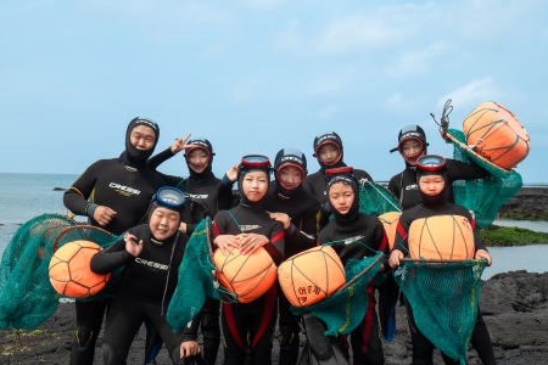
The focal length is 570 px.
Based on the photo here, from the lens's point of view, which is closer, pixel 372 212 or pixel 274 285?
pixel 274 285

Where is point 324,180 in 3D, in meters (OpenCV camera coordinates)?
(0.52, -0.02, 5.88)

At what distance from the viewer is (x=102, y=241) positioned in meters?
5.24

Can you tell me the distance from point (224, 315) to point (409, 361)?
3308 millimetres

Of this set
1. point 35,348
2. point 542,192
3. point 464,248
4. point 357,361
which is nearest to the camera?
point 464,248

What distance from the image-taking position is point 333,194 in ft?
16.0

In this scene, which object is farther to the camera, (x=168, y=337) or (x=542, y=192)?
(x=542, y=192)

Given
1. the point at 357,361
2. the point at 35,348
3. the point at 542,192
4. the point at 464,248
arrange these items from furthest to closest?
1. the point at 542,192
2. the point at 35,348
3. the point at 357,361
4. the point at 464,248

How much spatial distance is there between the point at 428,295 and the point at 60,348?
524 centimetres

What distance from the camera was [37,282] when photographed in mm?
5166

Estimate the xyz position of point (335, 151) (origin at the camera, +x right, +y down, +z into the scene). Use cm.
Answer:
(63, -31, 585)

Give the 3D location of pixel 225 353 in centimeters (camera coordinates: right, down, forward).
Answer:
(-41, 145, 480)

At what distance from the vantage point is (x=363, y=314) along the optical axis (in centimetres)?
471

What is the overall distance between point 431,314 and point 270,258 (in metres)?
1.38

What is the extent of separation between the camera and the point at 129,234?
4.75 m

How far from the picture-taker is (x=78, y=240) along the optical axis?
505 centimetres

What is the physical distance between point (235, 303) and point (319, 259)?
33.0 inches

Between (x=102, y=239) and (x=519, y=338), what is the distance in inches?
226

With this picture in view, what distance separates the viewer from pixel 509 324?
8593mm

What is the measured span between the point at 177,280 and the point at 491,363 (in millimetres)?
3023

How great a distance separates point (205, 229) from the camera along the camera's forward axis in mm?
4653

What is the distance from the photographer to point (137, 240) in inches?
188

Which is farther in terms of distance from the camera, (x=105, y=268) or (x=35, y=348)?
(x=35, y=348)
